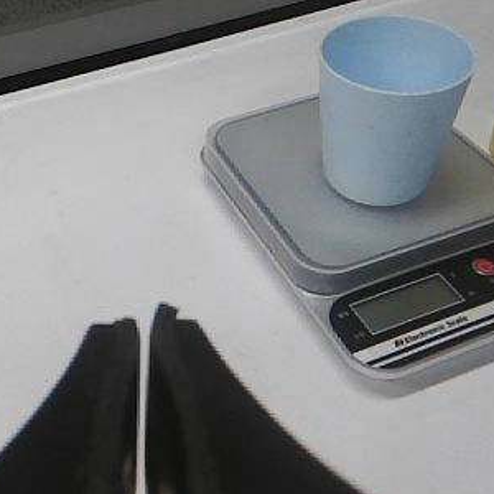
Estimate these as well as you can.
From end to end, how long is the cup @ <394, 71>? 101 millimetres
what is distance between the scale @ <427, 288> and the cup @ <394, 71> 120 millimetres
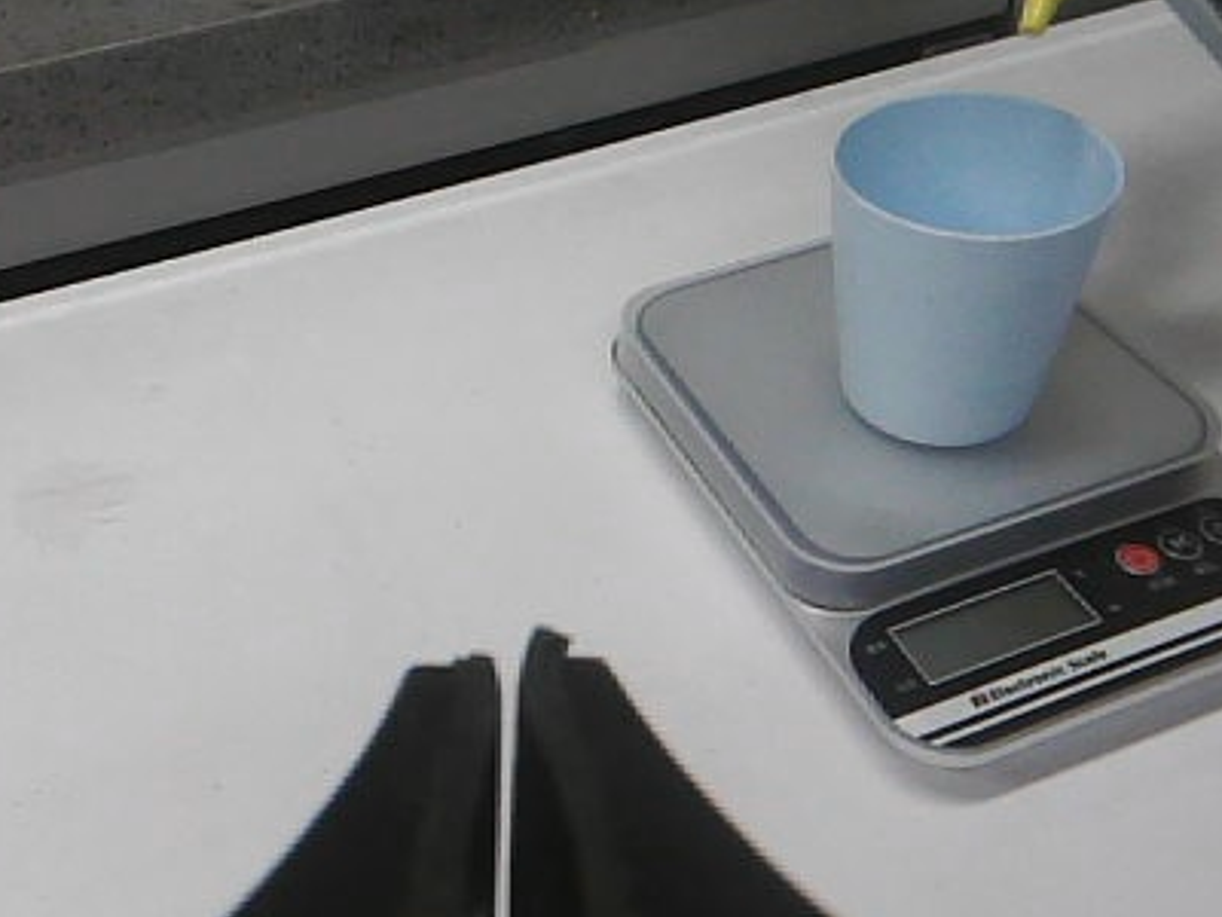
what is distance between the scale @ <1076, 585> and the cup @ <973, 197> 117 millimetres
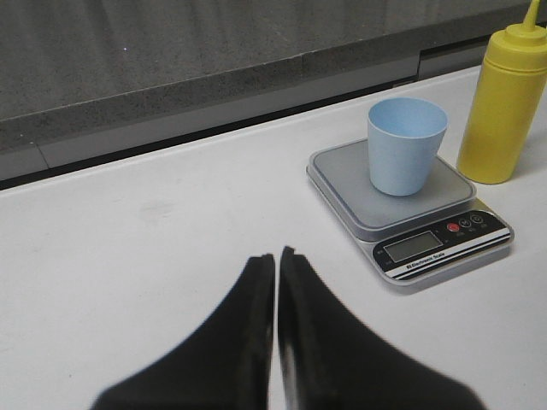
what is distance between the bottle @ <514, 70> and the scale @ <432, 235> 179 millimetres
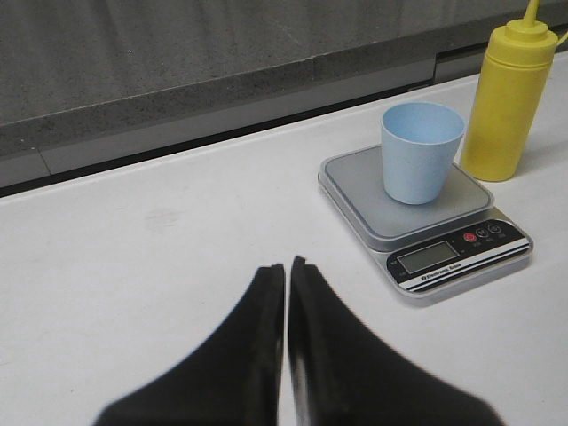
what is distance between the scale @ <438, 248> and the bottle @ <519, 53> 199 millimetres
